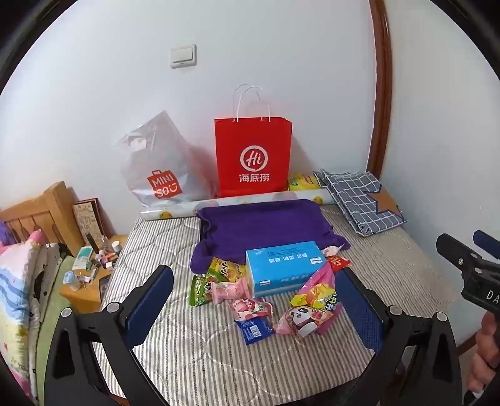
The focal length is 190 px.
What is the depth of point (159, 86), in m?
0.493
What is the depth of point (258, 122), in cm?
51.0
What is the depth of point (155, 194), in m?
0.539
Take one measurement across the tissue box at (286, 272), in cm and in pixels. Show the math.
True span ≈ 9.4 cm
Opposite edges: (283, 245), (289, 291)
Span in the image = √((289 − 283)² + (291 − 245)²) = 46 px
